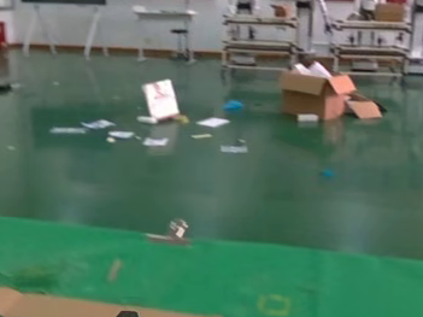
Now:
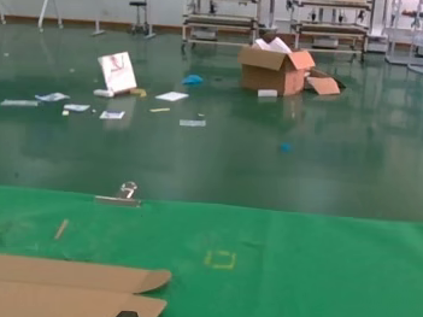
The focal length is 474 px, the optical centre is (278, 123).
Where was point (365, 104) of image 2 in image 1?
[407, 127]
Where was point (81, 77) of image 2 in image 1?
[125, 104]
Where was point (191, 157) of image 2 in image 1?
[232, 183]
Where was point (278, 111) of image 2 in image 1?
[319, 136]
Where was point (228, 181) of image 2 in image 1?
[270, 208]
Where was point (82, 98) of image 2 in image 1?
[126, 125]
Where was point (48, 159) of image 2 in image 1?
[95, 186]
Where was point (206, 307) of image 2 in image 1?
out of view
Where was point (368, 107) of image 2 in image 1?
[409, 131]
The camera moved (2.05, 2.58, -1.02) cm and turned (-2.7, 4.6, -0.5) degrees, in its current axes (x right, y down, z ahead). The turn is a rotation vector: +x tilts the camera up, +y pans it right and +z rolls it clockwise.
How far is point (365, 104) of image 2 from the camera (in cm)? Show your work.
In image 1: (407, 127)
Lens distortion: small
Corrected for the turn = (407, 127) rotated by (2.7, -4.6, 0.5) degrees = (367, 106)
Disparity in x = 367 - 365 = 2 px, too small to triangulate
Depth: about 436.6 cm
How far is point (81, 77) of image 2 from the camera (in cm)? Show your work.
In image 1: (125, 104)
Lens distortion: small
Corrected for the turn = (125, 104) rotated by (2.7, -4.6, 0.5) degrees = (81, 79)
Disparity in y = 79 - 77 = 2 px, too small to triangulate
Depth: about 451.2 cm
